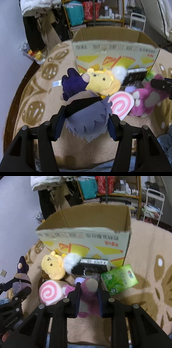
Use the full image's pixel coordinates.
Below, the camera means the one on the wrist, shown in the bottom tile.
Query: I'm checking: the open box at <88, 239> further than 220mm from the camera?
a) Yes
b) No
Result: b
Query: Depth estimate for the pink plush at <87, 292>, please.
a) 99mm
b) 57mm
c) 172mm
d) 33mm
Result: a
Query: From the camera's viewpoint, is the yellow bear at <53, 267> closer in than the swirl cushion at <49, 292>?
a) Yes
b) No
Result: b
